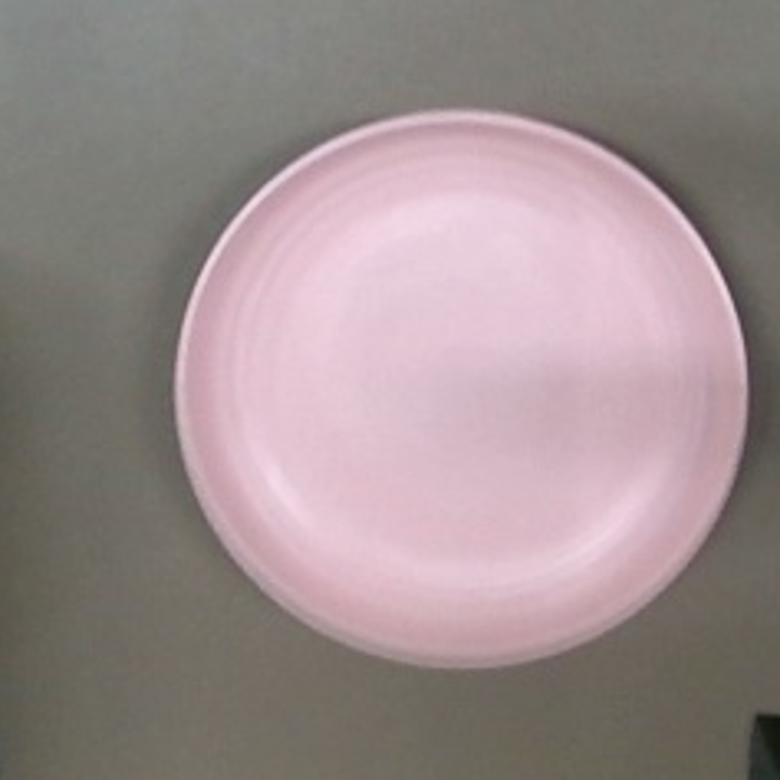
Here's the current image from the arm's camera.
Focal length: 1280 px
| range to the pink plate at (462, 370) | 45.5 centimeters. |
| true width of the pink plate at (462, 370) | 19.7 centimeters. |
